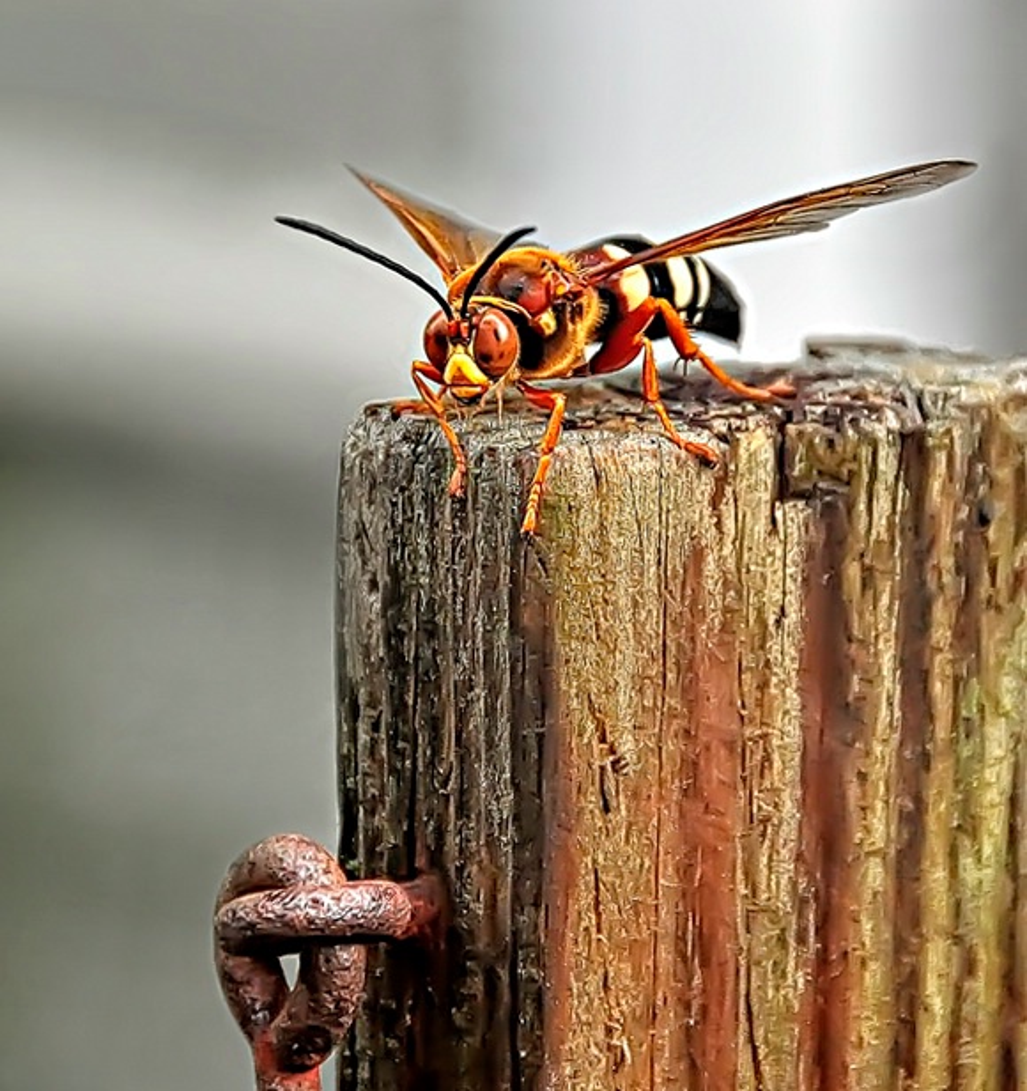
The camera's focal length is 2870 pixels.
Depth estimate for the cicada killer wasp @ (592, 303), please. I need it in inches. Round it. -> 8 in
